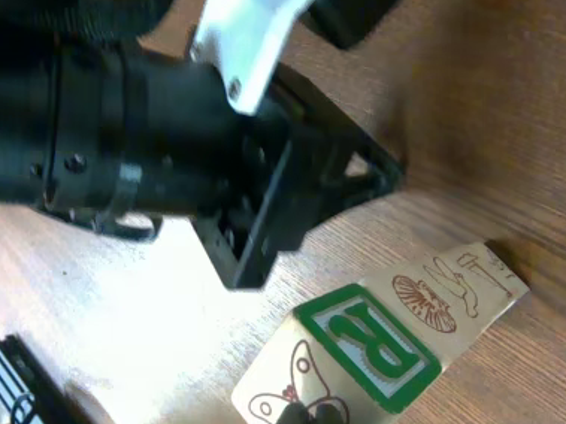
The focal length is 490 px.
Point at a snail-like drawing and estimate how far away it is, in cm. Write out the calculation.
Location: (302, 359)
Opposite edges: (263, 420), (324, 382)
Span in the image = sqrt((324 - 263)^2 + (420 - 382)^2) = 72 px
True span ≈ 1.7 cm
Distance = focal length * true span / span in the image = 490 * 1.7 / 72 = 11.6 cm
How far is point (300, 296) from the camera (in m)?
0.289
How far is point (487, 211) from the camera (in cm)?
22.2
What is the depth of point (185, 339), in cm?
35.3
